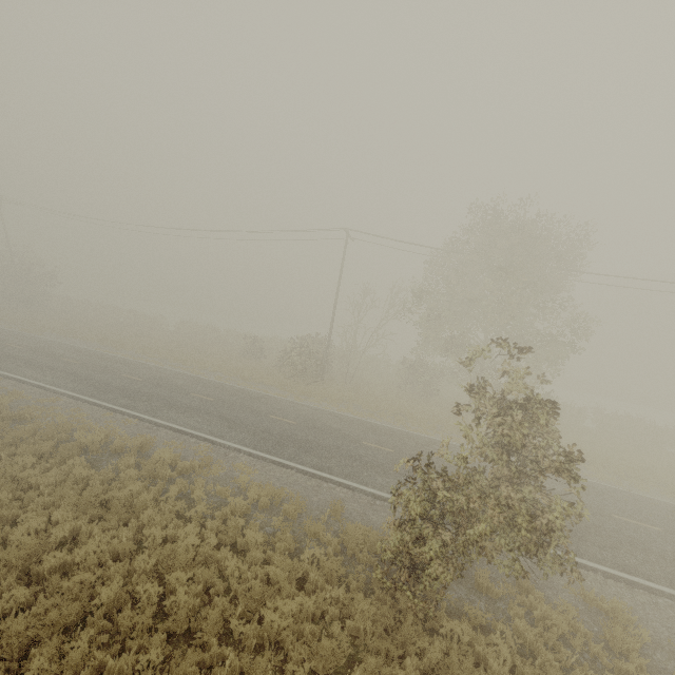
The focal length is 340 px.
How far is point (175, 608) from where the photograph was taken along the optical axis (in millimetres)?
6641

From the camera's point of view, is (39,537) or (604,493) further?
(604,493)

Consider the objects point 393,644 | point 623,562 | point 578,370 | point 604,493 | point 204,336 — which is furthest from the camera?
point 578,370

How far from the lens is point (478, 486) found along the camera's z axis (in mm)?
7363

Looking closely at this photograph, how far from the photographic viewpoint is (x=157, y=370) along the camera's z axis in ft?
73.8

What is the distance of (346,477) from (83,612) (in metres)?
8.13

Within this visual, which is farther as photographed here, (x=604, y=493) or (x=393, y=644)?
(x=604, y=493)

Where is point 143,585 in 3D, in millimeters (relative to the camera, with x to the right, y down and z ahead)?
(-3933, 5048, 6859)

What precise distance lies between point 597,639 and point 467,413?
1615cm

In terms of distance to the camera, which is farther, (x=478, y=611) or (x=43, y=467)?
(x=43, y=467)

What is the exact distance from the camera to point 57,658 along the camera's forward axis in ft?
19.1

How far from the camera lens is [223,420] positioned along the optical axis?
16016 millimetres

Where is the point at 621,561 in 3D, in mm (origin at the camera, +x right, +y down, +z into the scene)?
(8698, 6859, 10328)

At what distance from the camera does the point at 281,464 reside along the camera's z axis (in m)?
13.1

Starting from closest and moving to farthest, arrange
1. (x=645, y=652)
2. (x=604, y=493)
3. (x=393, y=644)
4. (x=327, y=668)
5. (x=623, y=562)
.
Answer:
(x=327, y=668) < (x=393, y=644) < (x=645, y=652) < (x=623, y=562) < (x=604, y=493)

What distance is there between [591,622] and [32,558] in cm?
1297

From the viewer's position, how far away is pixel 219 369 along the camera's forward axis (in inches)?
998

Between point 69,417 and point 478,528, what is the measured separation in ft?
53.1

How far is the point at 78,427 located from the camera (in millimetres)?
13344

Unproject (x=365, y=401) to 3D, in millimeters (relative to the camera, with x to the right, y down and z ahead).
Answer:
(1934, 4416, 23359)

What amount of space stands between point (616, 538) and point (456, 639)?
27.2 ft

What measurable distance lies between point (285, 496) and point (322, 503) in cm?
124
